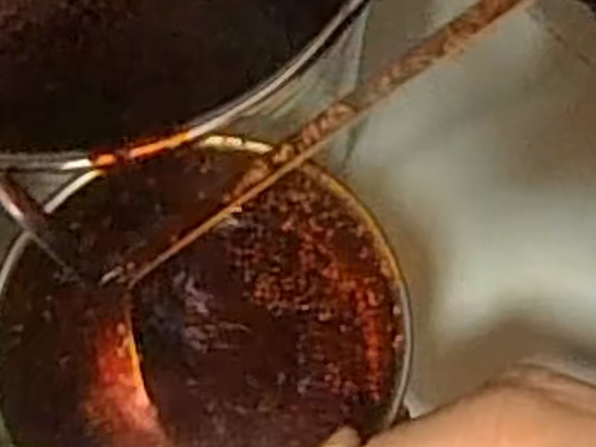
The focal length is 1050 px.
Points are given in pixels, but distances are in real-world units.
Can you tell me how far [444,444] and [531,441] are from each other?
30 millimetres

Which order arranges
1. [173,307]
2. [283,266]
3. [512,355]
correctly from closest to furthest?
[173,307]
[283,266]
[512,355]

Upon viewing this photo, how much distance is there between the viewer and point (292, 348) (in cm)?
46.4

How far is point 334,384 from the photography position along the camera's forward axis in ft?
1.509

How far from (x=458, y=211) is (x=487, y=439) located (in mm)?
382

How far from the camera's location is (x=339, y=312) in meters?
0.475

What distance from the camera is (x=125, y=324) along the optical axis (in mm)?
363

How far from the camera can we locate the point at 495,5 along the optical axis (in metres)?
0.299

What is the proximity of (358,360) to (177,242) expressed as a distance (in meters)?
0.136

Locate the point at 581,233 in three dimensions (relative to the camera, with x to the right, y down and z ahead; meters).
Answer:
(0.196, 0.007, 0.720)

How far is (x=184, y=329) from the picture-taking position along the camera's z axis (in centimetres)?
42.7

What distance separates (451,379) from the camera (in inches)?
27.65

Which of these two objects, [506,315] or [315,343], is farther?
[506,315]

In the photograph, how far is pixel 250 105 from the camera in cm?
42.8

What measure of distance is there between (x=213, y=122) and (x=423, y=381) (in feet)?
1.094

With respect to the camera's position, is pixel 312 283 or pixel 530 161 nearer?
pixel 312 283

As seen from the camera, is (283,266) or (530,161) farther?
(530,161)

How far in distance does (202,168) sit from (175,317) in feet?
0.210

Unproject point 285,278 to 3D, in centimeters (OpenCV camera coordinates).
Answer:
(-0.6, 2.5, 47.5)

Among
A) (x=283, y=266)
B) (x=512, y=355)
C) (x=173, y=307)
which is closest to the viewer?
(x=173, y=307)

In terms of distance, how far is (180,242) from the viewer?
36.1cm

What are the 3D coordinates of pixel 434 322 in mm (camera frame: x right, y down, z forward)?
(93, 68, 715)

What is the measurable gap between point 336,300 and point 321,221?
37mm
